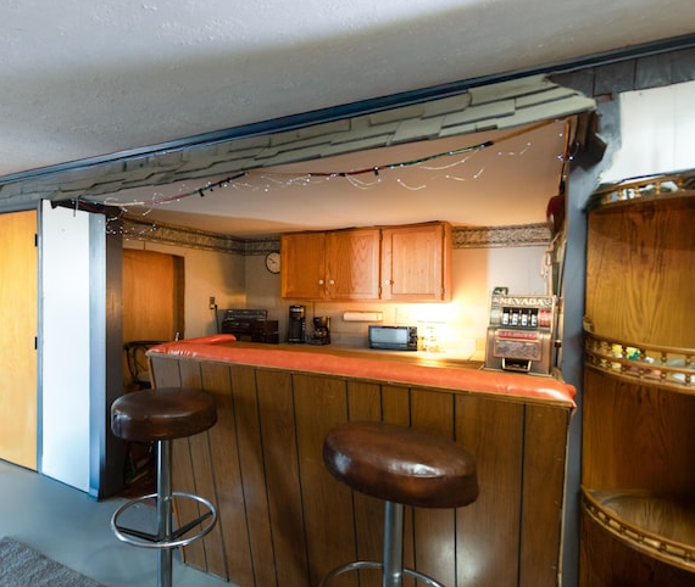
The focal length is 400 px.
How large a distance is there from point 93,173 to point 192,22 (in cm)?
172

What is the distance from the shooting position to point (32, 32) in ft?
4.04

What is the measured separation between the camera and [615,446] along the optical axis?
1.38 metres

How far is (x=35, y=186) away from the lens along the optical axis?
2.79m

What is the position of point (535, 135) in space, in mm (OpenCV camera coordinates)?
(787, -661, 1688)

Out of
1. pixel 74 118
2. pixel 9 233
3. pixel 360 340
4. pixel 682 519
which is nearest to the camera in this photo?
pixel 682 519

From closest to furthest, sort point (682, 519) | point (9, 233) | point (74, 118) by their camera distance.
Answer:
point (682, 519), point (74, 118), point (9, 233)

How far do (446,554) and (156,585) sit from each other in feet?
4.78

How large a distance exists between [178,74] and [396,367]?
1.37m

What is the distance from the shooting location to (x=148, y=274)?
3809 mm

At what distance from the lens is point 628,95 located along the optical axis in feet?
4.31

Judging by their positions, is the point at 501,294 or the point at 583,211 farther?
the point at 501,294

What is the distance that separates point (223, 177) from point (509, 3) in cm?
157

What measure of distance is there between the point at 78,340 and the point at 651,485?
10.8 ft

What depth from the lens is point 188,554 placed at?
2.10 meters

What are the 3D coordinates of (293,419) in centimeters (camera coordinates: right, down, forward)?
(-24, 55, 171)

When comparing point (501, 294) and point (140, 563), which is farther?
point (140, 563)

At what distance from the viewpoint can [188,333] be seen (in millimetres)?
4098

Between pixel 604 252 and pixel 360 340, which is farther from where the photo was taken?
pixel 360 340

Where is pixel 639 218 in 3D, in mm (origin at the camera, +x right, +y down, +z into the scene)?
(974, -250, 1351)

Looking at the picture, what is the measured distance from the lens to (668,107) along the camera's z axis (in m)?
1.26

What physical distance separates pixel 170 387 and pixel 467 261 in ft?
9.92

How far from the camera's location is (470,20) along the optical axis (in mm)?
1187
